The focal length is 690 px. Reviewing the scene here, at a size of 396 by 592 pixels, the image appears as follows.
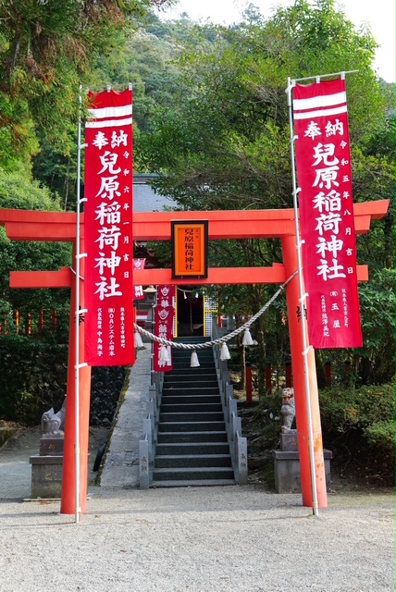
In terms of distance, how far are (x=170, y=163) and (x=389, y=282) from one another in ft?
17.7

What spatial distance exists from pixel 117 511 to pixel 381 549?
384 cm

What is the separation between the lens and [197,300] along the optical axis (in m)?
25.8

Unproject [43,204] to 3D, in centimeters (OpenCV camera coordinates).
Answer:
(-445, -263, 2005)

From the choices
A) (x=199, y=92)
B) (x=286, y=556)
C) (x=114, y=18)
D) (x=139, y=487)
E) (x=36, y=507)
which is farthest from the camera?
(x=199, y=92)

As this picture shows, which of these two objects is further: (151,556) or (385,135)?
(385,135)

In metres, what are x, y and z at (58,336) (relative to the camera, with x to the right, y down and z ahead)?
(-3.75, 1.08, 18.69)

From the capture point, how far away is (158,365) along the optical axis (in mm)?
15336

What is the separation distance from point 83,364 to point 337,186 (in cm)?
358

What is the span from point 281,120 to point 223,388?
5.68 m

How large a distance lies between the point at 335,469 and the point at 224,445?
7.85 feet

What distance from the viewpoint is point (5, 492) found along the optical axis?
11305 mm

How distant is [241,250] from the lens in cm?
1466

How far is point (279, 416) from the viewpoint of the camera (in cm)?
1331

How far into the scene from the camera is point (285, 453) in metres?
10.1

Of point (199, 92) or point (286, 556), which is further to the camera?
point (199, 92)

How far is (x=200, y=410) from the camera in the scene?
14883 millimetres

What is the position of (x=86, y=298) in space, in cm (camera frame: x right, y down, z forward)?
(-128, 3, 796)

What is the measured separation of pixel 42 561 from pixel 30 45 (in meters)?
4.88

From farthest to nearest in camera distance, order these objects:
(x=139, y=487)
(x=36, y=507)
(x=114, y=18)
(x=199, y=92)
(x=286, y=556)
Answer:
(x=199, y=92) > (x=139, y=487) > (x=36, y=507) > (x=114, y=18) > (x=286, y=556)

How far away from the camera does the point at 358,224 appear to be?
8.86 m

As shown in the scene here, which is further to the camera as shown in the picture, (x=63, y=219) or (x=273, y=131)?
(x=273, y=131)

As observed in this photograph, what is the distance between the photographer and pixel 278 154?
39.0ft
